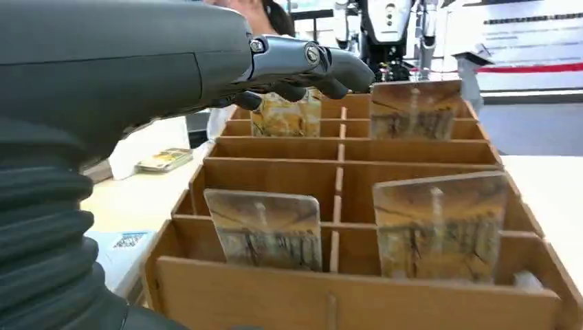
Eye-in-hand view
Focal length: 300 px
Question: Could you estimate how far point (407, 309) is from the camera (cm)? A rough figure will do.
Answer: 13

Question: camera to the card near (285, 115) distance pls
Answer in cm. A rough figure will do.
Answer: 22

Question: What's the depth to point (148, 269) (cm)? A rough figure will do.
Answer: 15

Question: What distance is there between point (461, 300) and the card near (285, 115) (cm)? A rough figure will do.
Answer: 16

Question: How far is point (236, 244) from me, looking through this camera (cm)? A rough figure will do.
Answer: 15

